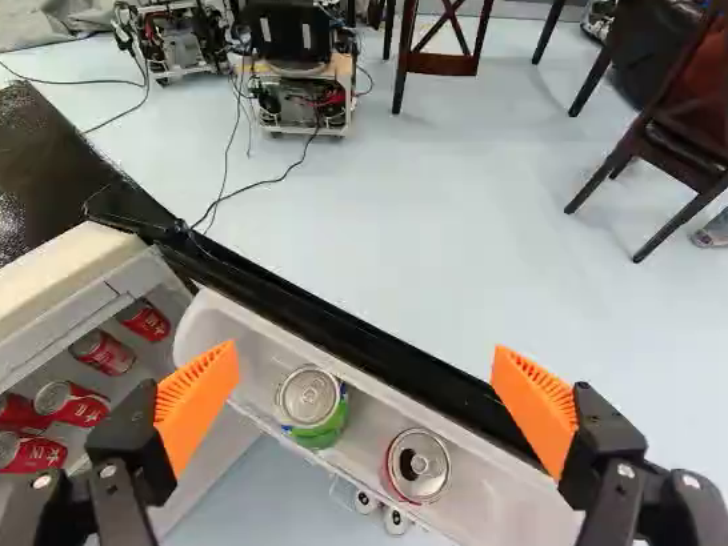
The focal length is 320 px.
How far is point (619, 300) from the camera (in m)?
1.24
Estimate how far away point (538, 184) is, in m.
1.59
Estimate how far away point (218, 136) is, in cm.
169.6
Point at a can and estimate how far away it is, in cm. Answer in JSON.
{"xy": [416, 469], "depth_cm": 26.3}
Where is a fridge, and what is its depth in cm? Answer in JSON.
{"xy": [4, 333], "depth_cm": 24.7}
